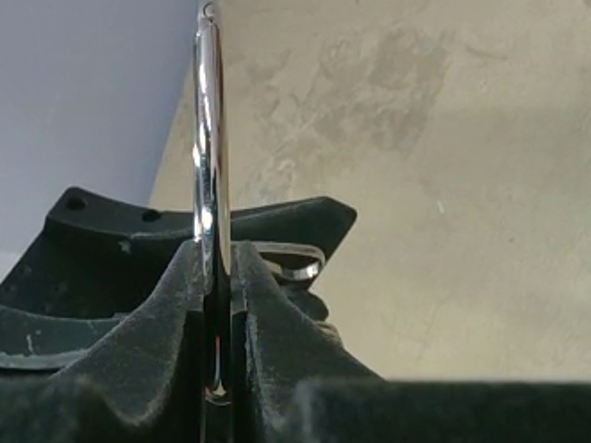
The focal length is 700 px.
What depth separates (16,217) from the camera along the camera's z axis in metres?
0.723

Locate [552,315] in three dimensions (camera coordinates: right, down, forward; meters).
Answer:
(0.117, 0.042, 0.336)

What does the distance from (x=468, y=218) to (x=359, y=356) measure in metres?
0.108

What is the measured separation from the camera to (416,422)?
34 millimetres

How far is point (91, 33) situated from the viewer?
0.735 metres

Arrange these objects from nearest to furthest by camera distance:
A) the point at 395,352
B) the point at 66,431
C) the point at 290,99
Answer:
the point at 66,431, the point at 395,352, the point at 290,99

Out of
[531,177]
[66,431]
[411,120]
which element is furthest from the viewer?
[411,120]

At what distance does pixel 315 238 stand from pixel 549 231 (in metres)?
0.164

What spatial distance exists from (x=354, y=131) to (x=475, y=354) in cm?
18.5

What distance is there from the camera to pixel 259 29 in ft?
2.106

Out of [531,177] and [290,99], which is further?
[290,99]

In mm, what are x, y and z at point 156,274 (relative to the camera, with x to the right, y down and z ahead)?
(-51, 19, 253)

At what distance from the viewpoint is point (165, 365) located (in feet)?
0.273

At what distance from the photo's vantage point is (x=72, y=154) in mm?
744

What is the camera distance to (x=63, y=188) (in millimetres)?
744

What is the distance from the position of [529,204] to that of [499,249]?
2.7cm

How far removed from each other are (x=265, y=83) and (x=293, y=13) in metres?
0.064

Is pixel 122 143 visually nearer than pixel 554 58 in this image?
No

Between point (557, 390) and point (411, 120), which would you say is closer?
point (557, 390)

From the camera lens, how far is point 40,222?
2.419ft

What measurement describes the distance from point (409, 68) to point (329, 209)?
0.260 m

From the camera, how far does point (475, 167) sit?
39.4 cm

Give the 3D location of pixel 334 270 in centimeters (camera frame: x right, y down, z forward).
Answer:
(2.5, 3.2, 47.1)
